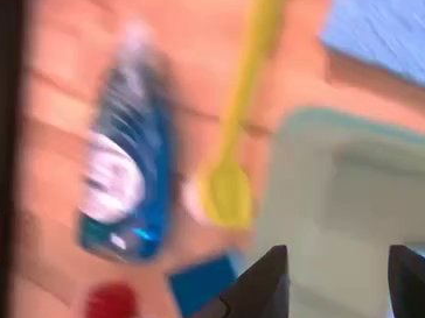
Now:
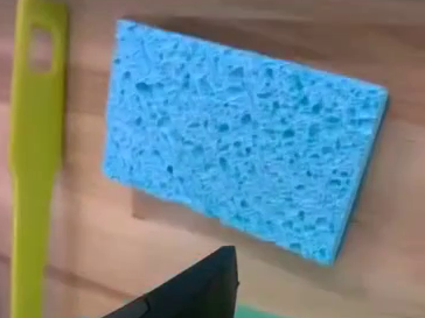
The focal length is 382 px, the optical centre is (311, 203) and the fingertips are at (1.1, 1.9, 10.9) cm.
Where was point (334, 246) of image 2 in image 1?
out of view
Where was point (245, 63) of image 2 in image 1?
out of view
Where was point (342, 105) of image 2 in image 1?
out of view
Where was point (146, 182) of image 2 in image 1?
[354, 43]
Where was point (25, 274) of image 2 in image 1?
[231, 128]
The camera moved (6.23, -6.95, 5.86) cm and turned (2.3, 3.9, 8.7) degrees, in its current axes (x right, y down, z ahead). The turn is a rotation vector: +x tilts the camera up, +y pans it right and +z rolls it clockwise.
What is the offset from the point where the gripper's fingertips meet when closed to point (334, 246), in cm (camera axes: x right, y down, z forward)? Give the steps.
Same point in image 1: out of view, so can't triangulate
Estimated depth ≈ 13.1 cm
Right of the camera = (x - centre x) × depth / focal length = (334 - 311) × 13.1 / 382 = 0.8 cm
Down from the camera = (y - centre y) × depth / focal length = (246 - 203) × 13.1 / 382 = 1.5 cm
Offset = (right, down, depth) - fingertips = (0.8, 1.5, 13.1) - (1.1, 1.9, 10.9) = (-0.3, -0.4, 2.2) cm
Between the fingers? no
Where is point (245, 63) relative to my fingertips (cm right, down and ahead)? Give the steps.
Same point in image 1: out of view, so can't triangulate
Estimated depth ≈ 12.8 cm
Right of the camera = (x - centre x) × depth / focal length = (245 - 311) × 12.8 / 382 = -2.2 cm
Down from the camera = (y - centre y) × depth / focal length = (63 - 203) × 12.8 / 382 = -4.7 cm
Offset = (right, down, depth) - fingertips = (-2.2, -4.7, 12.8) - (1.1, 1.9, 10.9) = (-3.3, -6.6, 1.9) cm
Between the fingers? no
